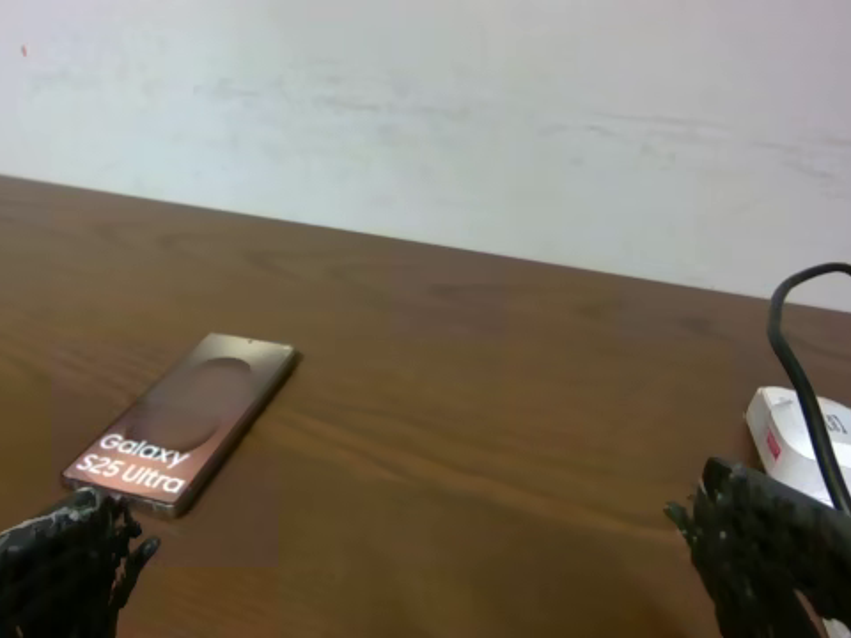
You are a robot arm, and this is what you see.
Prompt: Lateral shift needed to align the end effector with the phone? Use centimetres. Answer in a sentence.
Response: The lateral shift required before the jaws line up with the phone is 13.3cm left.

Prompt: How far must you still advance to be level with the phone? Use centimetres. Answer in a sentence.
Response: The approach-axis offset between the TCP and the phone is 19.5cm.

